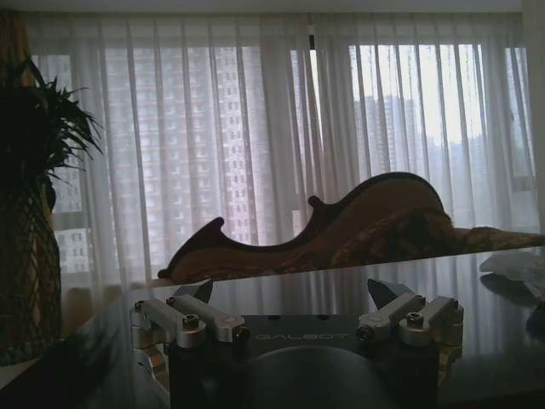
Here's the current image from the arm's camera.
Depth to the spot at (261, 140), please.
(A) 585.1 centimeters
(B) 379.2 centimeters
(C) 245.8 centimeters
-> C
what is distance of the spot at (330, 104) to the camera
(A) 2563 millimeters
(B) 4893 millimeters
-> A
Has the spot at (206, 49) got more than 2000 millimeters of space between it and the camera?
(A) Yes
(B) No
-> A
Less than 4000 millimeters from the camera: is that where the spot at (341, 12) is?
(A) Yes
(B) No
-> A
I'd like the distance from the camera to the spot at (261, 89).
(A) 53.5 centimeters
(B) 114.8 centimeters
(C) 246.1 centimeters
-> C
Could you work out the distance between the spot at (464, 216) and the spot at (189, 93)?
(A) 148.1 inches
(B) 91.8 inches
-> B
